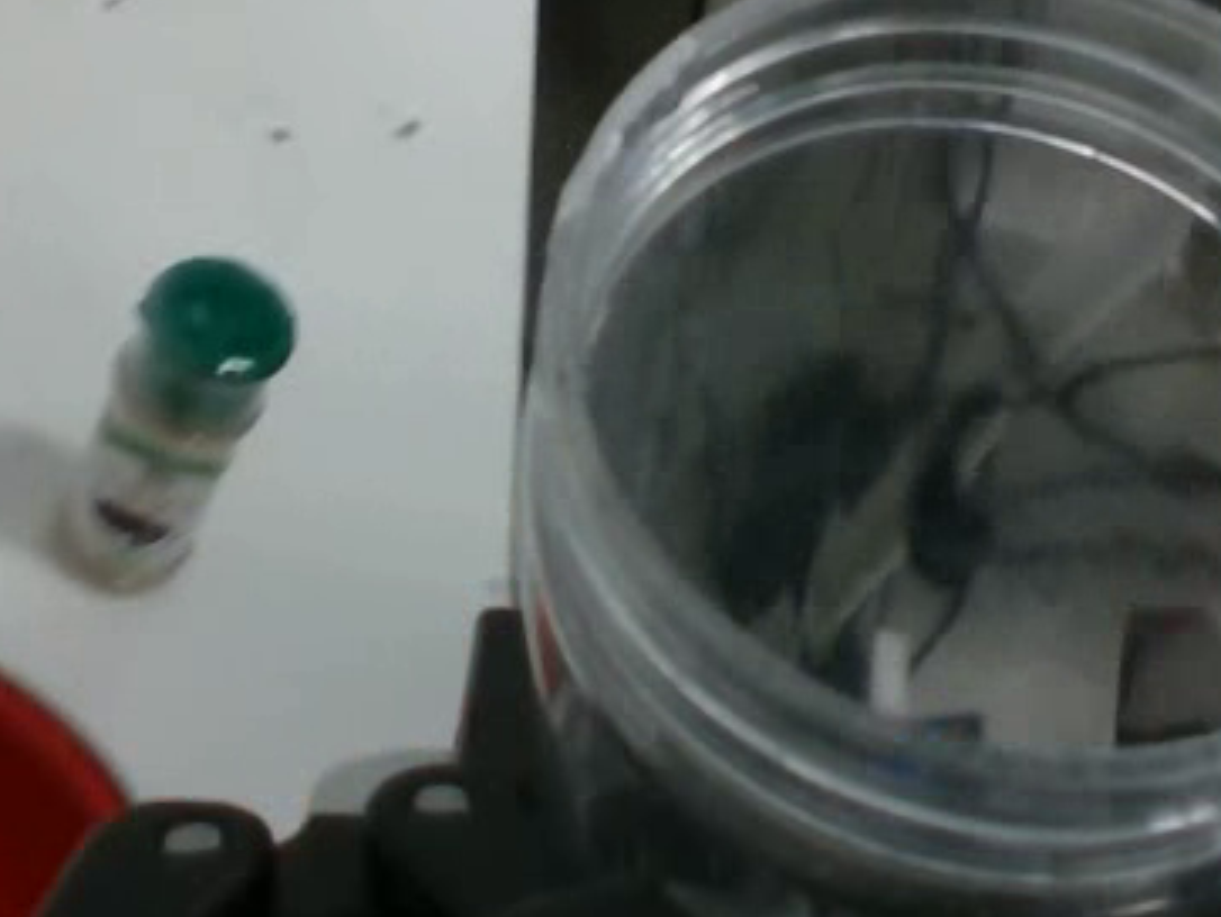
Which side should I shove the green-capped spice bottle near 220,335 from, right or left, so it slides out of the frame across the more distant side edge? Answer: left
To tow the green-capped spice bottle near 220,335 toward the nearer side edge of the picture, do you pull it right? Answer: no
